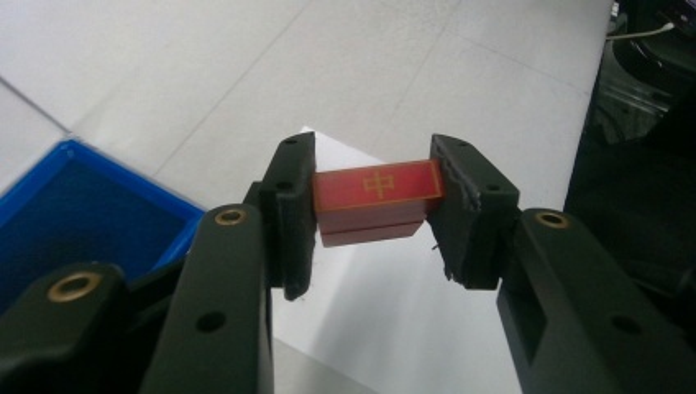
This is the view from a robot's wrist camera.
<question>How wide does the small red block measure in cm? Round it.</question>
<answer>Looks like 4 cm.</answer>
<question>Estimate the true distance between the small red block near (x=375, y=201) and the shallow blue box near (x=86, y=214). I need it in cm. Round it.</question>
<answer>Somewhere around 14 cm.</answer>
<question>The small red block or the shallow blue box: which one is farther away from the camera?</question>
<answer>The more distant is the shallow blue box.</answer>
